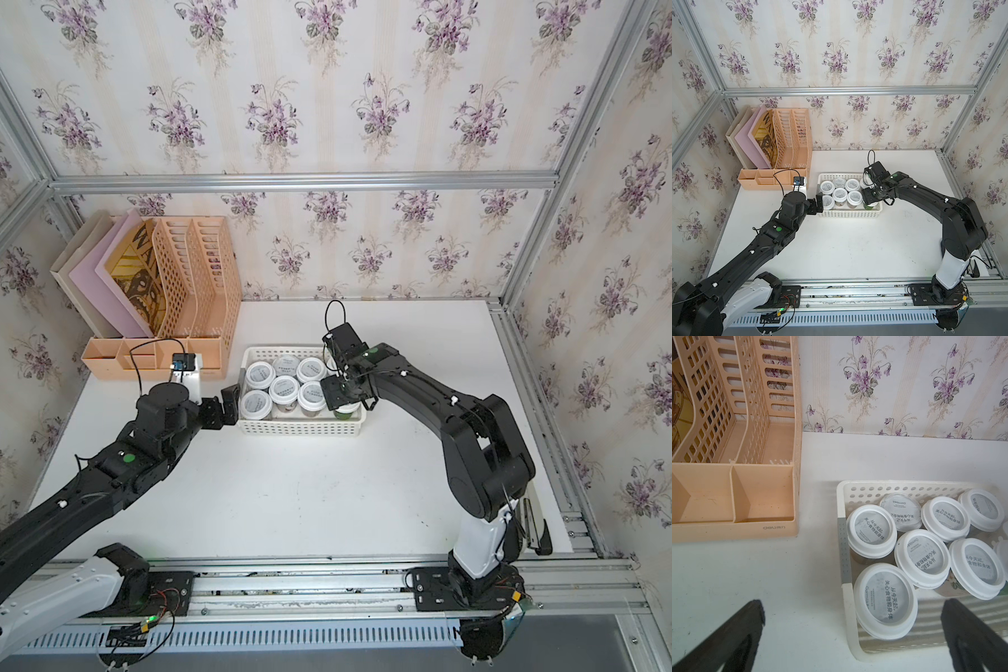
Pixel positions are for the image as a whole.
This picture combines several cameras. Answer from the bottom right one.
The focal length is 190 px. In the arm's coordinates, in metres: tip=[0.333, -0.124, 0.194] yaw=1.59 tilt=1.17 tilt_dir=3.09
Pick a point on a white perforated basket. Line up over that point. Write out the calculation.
White perforated basket: at (878, 488)
Where the gripper would land: (831, 644)
Error right in the picture: about 0.059 m
Error up in the picture: about 0.190 m
Picture right, in the arm's axes = (cos(yaw), sin(yaw)) = (cos(1.59), sin(1.59)) = (-0.019, 1.000)
Picture up, in the arm's axes = (-sin(yaw), cos(yaw)) = (-1.000, -0.019)
Move = error right * picture right + error up * picture up = 0.059 * (-0.019, 1.000) + 0.190 * (-1.000, -0.019) = (-0.191, 0.055) m
New position = tip + move = (0.333, -0.124) + (-0.191, 0.055) = (0.142, -0.069) m
Distance to move = sqrt((-0.191)^2 + 0.055^2) = 0.199 m
Lined up to begin with (within 0.02 m)? 0.199 >= 0.02, so no
